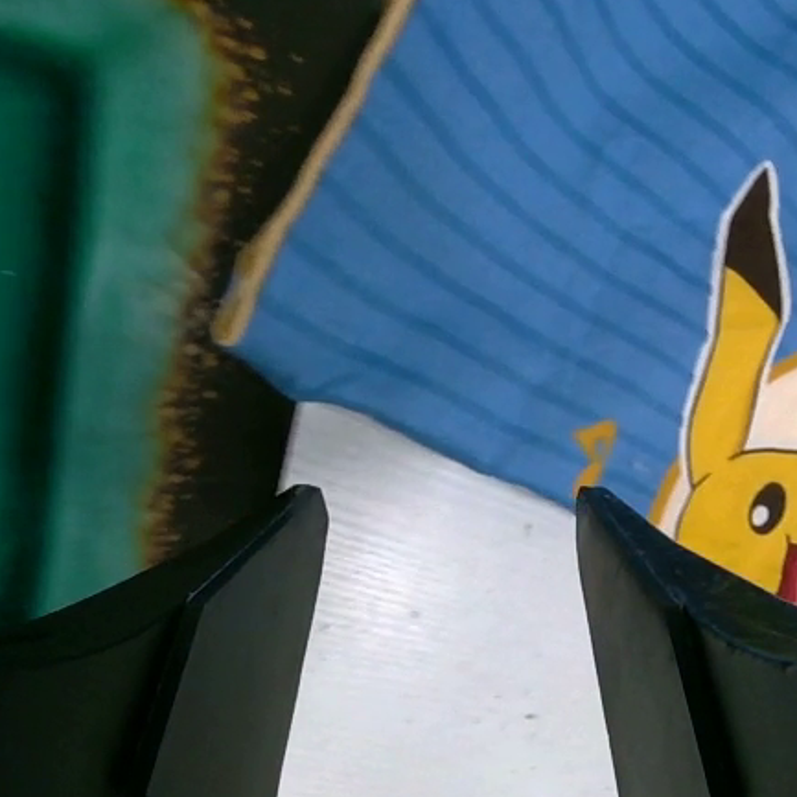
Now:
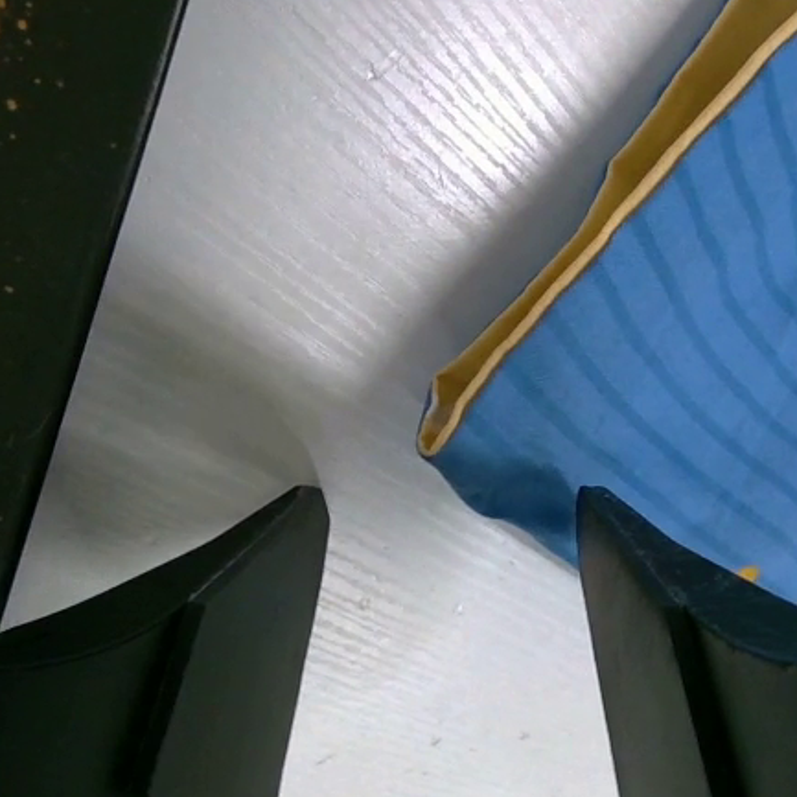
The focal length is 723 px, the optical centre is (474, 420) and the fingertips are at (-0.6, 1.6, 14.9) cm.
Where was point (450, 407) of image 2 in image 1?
[241, 292]
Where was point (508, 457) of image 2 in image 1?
[315, 336]
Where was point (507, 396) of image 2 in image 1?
[298, 273]
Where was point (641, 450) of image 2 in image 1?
[462, 314]
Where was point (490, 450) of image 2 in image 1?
[293, 331]
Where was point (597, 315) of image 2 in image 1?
[372, 174]
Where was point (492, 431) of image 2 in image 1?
[290, 311]
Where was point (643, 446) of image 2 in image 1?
[463, 309]
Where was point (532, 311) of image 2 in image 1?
[308, 180]
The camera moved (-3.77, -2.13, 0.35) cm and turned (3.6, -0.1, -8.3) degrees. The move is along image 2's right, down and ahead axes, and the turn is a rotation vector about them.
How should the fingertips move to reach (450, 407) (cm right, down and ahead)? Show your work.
Same point in image 1: (241, 292)
Lens distortion: small
Without the rotation = (241, 292) rotated by (-3.6, 0.1, 8.3) degrees = (262, 307)
Disparity in x = 262 − 450 = -188 px
Pixels from centre = 262 − 474 = -212 px
Depth = (focal length × move right − pixels from centre × move ahead) ÷ disparity = (723 × (-3.77) − (-212) × 0.35) ÷ (-188) = (-2725.71 − (-74.2)) ÷ (-188) = -2651.51 ÷ (-188) = 14.1 cm
Right of the camera = (x − centre x) × depth ÷ focal length = (450 − 474) × 14.1 ÷ 723 = -0.5 cm
Down from the camera = (y − centre y) × depth ÷ focal length = (407 − 420) × 14.1 ÷ 723 = -0.3 cm
Offset = (right, down, depth) − fingertips = (-0.5, -0.3, 14.1) − (-0.6, 1.6, 14.9) = (0.1, -1.9, -0.8) cm
Between the fingers? no
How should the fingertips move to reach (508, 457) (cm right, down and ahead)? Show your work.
Same point in image 1: (315, 336)
Lens distortion: small
Without the rotation = (315, 336) rotated by (-3.6, 0.1, 8.3) degrees = (328, 360)
Disparity in x = 328 − 508 = -180 px
Pixels from centre = 328 − 474 = -146 px
Depth = (focal length × move right − pixels from centre × move ahead) ÷ disparity = (723 × (-3.77) − (-146) × 0.35) ÷ (-180) = (-2725.71 − (-51.1)) ÷ (-180) = -2674.61 ÷ (-180) = 14.9 cm
Right of the camera = (x − centre x) × depth ÷ focal length = (508 − 474) × 14.9 ÷ 723 = 0.7 cm
Down from the camera = (y − centre y) × depth ÷ focal length = (457 − 420) × 14.9 ÷ 723 = 0.8 cm
Offset = (right, down, depth) − fingertips = (0.7, 0.8, 14.9) − (-0.6, 1.6, 14.9) = (1.3, -0.8, 0.0) cm
Between the fingers? maybe
